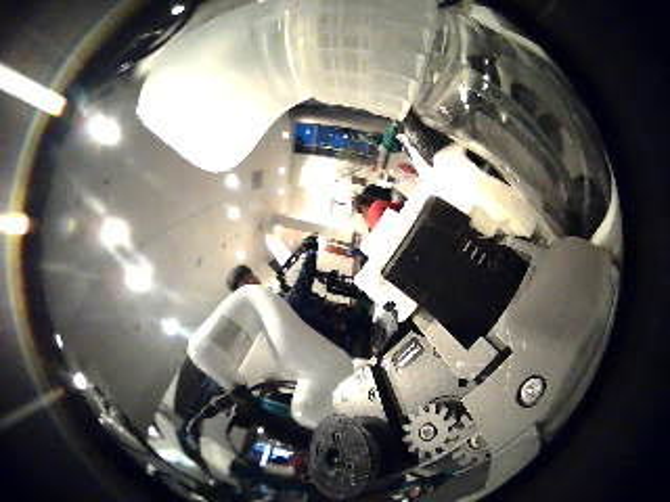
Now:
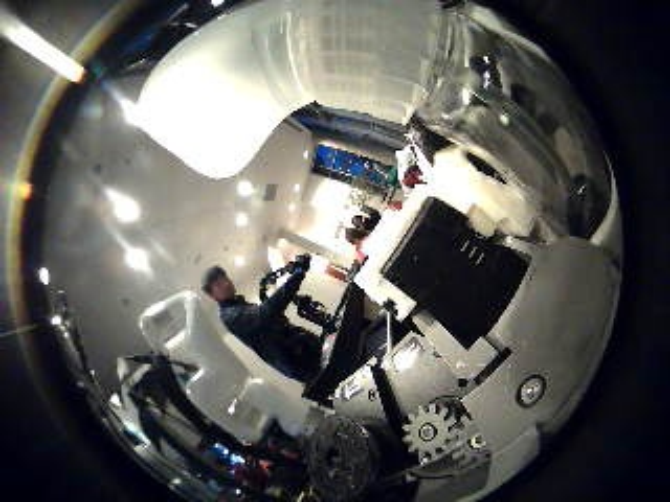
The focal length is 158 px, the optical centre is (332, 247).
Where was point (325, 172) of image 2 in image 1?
[309, 150]
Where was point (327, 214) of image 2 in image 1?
[317, 192]
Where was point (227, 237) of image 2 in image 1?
[223, 234]
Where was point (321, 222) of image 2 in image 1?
[312, 201]
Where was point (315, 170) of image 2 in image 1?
[298, 150]
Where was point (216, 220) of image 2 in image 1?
[209, 219]
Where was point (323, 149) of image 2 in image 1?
[303, 127]
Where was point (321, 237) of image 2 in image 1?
[315, 216]
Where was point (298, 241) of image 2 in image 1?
[292, 224]
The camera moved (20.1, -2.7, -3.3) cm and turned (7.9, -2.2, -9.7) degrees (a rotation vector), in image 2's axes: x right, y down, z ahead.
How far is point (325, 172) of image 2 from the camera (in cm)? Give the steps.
Match in image 1: (309, 150)
Lens distortion: too large to triangulate
Depth: about 673.4 cm
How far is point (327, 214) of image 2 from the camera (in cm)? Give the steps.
Match in image 1: (317, 192)
Lens distortion: small
With the camera's turn undone = (317, 192) rotated by (-7.9, 2.2, 9.7) degrees = (331, 214)
Disparity in x = 331 - 327 = 4 px, too small to triangulate
Depth: about 655.5 cm
